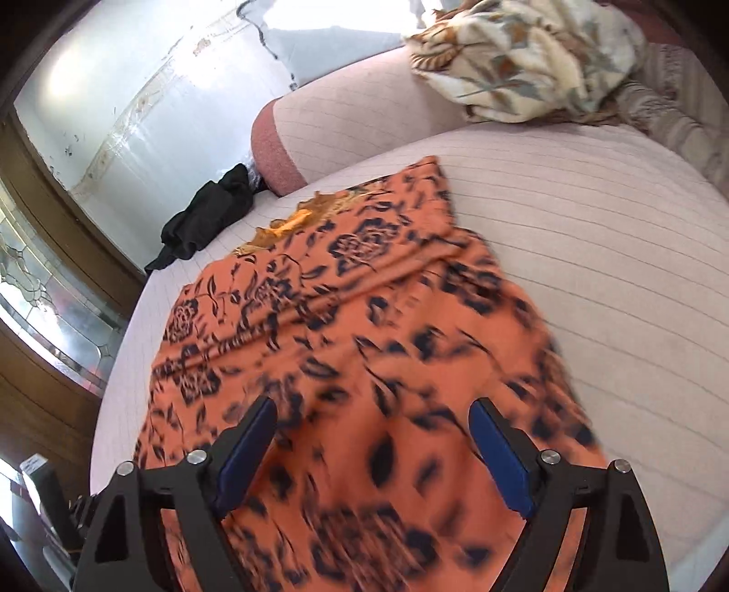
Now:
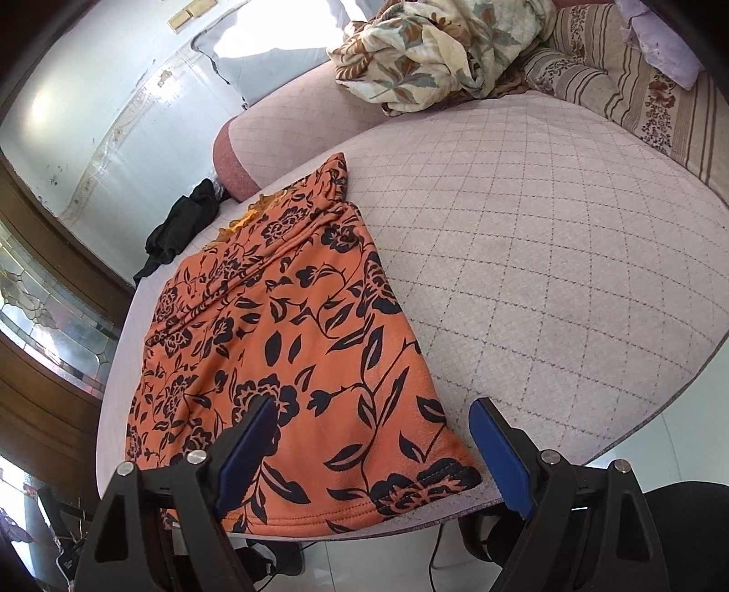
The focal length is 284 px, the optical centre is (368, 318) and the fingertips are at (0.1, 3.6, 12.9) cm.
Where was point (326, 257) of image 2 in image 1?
[458, 318]
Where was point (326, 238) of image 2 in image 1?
[445, 281]
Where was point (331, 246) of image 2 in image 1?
[459, 299]
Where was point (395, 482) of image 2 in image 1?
out of view
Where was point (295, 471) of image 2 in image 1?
out of view
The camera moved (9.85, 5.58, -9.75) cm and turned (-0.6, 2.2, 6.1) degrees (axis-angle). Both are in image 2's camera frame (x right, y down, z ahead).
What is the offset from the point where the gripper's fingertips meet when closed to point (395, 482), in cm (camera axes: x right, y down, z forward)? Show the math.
Same point in image 1: out of view, so can't triangulate
Estimated depth ≈ 14.2 cm
Right of the camera ≈ 1.6 cm
Down from the camera ≈ 9.3 cm
From the fingertips = (right, down, depth) − fingertips = (1.6, 9.3, 14.2) − (0.1, 3.6, 12.9) = (1.5, 5.7, 1.3) cm
Between the fingers? no
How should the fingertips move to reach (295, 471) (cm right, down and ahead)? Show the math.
Same point in image 1: out of view, so can't triangulate
Estimated depth ≈ 17.0 cm
Right of the camera ≈ -5.0 cm
Down from the camera ≈ 10.4 cm
From the fingertips = (right, down, depth) − fingertips = (-5.0, 10.4, 17.0) − (0.1, 3.6, 12.9) = (-5.1, 6.8, 4.1) cm
Between the fingers? no
